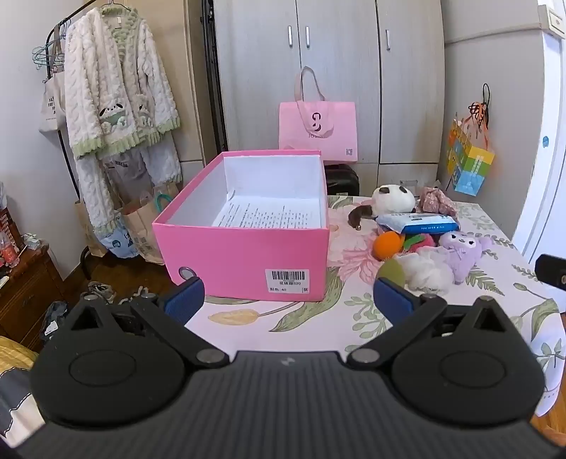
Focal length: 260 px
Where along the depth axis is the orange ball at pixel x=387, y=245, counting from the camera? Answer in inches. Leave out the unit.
13.9
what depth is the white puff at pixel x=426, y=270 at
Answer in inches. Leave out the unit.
11.5
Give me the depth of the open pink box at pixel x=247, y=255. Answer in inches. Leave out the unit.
11.0
